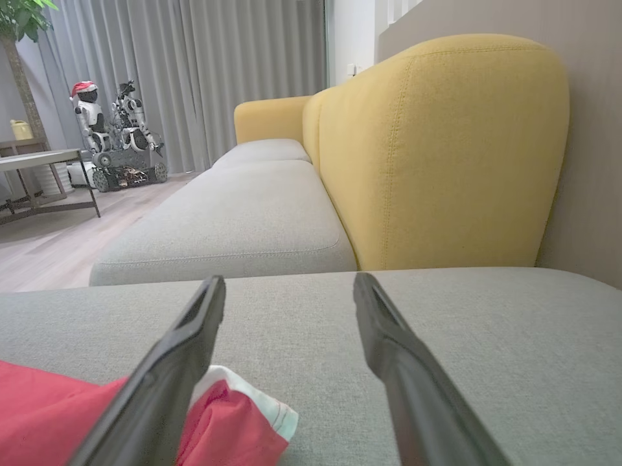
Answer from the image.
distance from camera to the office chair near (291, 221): Office chair not visible.
